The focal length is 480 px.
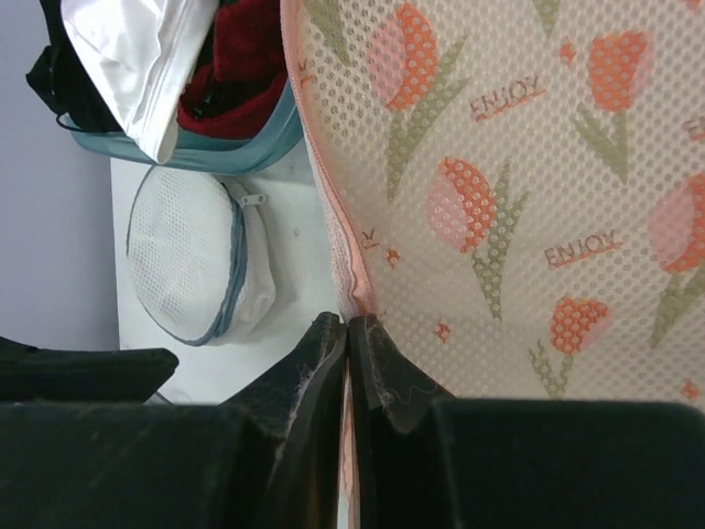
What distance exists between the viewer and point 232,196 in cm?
37.1

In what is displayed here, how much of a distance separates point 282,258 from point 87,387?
166 millimetres

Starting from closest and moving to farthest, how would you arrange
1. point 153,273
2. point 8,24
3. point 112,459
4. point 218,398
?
1. point 112,459
2. point 153,273
3. point 218,398
4. point 8,24

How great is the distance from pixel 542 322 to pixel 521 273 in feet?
0.06

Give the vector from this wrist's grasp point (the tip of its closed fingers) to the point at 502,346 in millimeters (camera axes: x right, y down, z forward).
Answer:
(50, 9, 5)

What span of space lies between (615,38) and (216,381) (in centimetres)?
44.3

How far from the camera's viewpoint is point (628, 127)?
5.71 inches

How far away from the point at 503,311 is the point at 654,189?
0.06 m

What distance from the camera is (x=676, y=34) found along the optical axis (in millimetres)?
141

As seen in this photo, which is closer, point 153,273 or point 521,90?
point 521,90

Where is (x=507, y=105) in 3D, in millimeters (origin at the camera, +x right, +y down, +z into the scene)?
(48, -49, 146)

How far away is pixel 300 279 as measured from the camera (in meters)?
0.37

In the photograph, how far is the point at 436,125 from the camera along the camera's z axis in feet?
0.48

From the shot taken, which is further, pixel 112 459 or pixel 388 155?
pixel 388 155

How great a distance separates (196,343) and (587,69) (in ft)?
1.14

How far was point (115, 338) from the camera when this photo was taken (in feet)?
2.27

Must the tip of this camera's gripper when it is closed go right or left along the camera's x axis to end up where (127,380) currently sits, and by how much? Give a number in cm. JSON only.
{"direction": "left", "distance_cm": 12.0}

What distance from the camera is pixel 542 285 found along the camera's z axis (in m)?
0.15

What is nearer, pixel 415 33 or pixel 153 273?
pixel 415 33

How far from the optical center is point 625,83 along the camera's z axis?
143 mm

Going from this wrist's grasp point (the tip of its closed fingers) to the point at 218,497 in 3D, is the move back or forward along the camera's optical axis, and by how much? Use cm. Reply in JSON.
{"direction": "back", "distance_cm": 11.6}

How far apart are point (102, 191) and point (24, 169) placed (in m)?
0.09

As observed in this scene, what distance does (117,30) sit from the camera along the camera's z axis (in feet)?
0.87

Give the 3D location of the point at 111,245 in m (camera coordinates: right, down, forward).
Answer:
(-0.332, -0.027, 0.660)

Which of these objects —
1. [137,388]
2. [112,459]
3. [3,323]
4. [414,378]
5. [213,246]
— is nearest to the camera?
[112,459]

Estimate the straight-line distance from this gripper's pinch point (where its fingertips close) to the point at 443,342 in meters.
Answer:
0.03

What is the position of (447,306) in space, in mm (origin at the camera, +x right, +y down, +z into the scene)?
(31, 14, 154)
